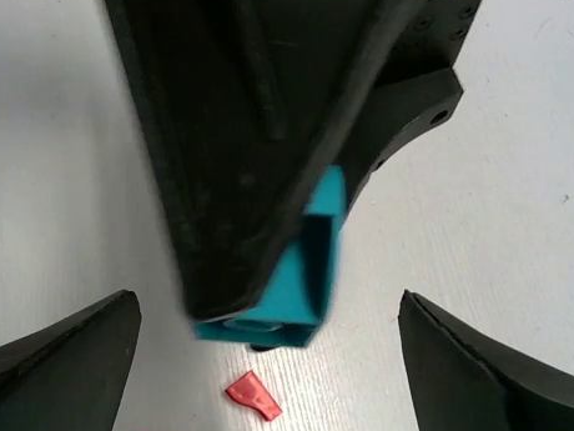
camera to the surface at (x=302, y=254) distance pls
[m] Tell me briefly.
Around 0.108 m.
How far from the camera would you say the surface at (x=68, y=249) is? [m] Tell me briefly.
Its depth is about 0.315 m.
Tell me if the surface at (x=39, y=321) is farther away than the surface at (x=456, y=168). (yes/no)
No
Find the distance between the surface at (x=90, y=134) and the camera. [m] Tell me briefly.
Around 0.352 m.
